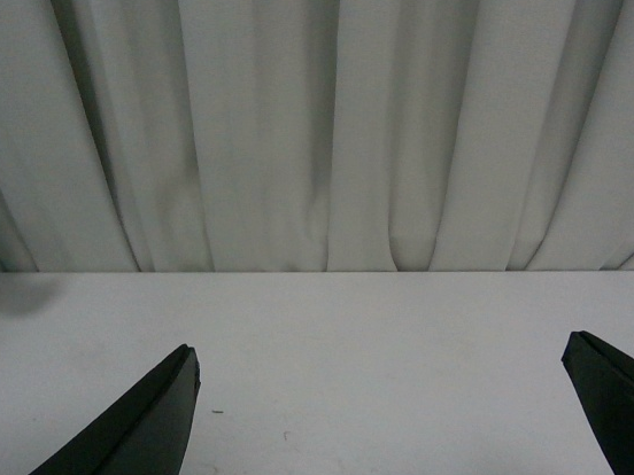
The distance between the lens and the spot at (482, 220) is 519 mm.
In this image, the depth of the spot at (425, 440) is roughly 374 mm.
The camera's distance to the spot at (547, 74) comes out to 413 mm.
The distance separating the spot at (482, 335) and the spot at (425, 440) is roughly 153 mm.
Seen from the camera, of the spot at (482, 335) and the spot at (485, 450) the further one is the spot at (482, 335).
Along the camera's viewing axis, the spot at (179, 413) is 91 mm out.
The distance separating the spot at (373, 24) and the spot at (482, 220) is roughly 249 mm.
